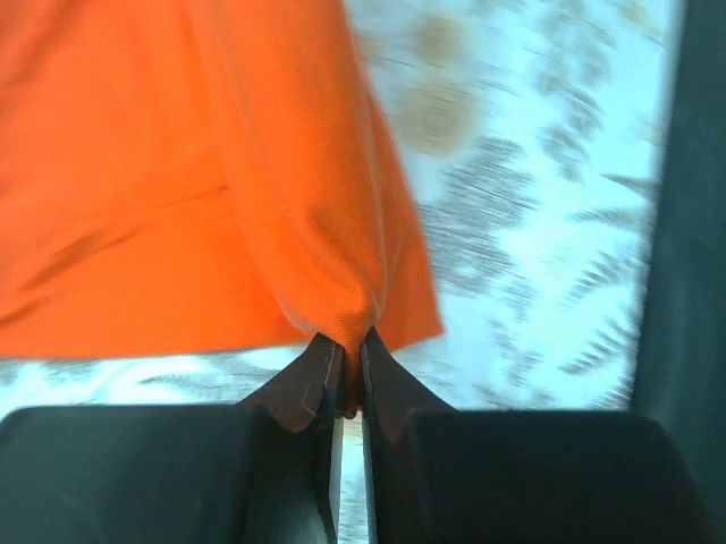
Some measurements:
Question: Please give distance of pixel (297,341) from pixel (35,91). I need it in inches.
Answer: 7.9 inches

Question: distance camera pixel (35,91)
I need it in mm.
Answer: 241 millimeters

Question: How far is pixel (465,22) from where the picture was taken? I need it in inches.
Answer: 9.0 inches

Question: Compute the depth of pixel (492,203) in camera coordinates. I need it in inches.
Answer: 8.6 inches

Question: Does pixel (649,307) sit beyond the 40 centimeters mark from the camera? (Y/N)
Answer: N

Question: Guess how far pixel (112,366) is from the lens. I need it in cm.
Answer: 22.9 centimeters

